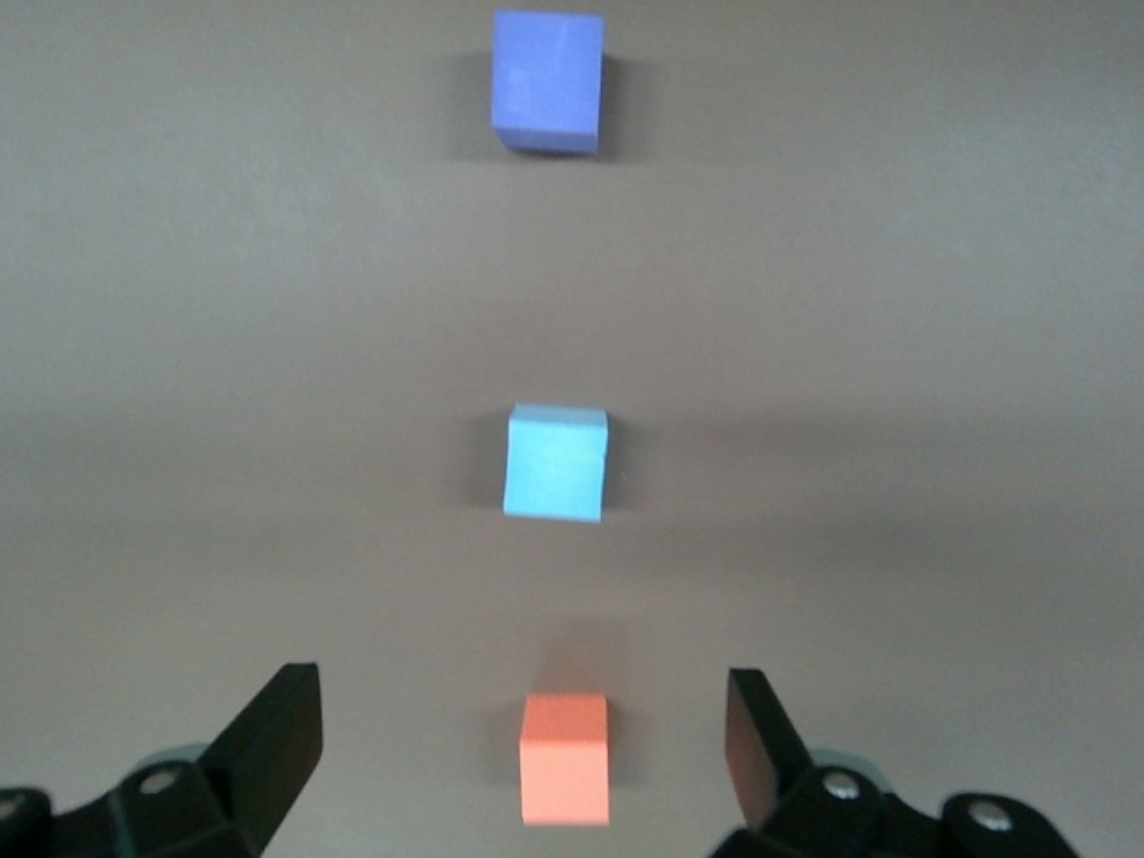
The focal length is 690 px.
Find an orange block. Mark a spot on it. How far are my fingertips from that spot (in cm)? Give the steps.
Where the fingertips would meet: pixel (531, 683), depth: about 16.4 cm
Orange block: pixel (567, 760), depth: about 47.5 cm
Forward = object depth - fingertip depth = 47.5 - 16.4 = 31.1 cm
Right of the fingertips: about 0.5 cm
Down from the fingertips: about 16.7 cm
Straight-line distance = sqrt(forward^2 + right^2 + down^2) = sqrt(31.1^2 + 0.5^2 + 16.7^2) = 35.3 cm
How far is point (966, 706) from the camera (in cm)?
52.5
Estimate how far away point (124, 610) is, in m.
0.515
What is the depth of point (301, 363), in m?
0.475
